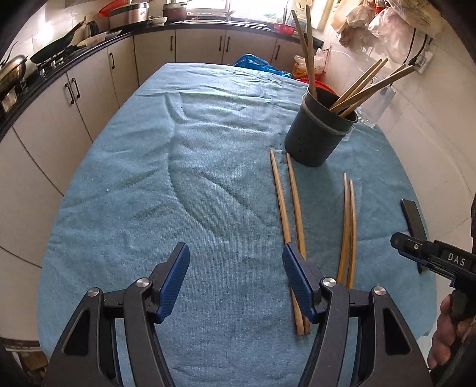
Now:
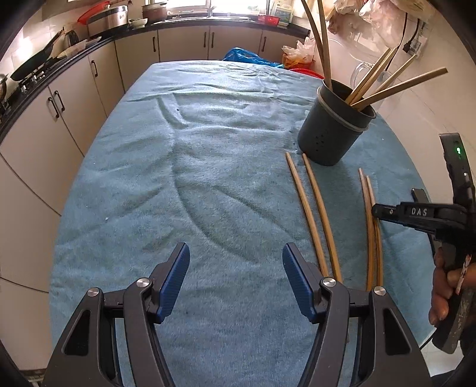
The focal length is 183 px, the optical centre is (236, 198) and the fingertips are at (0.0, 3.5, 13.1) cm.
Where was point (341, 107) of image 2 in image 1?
[322, 112]
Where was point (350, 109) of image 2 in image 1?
[332, 115]
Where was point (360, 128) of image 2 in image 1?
[341, 131]
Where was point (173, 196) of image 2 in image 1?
[165, 177]
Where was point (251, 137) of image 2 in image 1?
[241, 135]
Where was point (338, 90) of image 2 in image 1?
[324, 98]
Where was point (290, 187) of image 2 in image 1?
[268, 181]
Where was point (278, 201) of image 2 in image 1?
[255, 190]
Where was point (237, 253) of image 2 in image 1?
[210, 229]
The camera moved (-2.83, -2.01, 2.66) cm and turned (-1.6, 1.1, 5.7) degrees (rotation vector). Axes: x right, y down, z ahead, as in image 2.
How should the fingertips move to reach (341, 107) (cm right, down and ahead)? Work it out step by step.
Same point in image 1: (322, 112)
Lens distortion: too large to triangulate
Estimated depth: about 15.9 cm
Right of the camera: about 11.5 cm
Down from the camera: about -10.0 cm
From the fingertips = (right, down, depth) - fingertips = (11.5, -10.0, 15.9) - (0.0, 3.5, 13.1) = (11.5, -13.5, 2.8) cm
Between the fingers? no
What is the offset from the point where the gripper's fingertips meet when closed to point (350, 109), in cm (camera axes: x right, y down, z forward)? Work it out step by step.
Same point in image 1: (332, 115)
Lens distortion: too large to triangulate
Estimated depth: about 15.4 cm
Right of the camera: about 12.5 cm
Down from the camera: about -9.7 cm
From the fingertips = (right, down, depth) - fingertips = (12.5, -9.7, 15.4) - (0.0, 3.5, 13.1) = (12.5, -13.2, 2.3) cm
Between the fingers? no
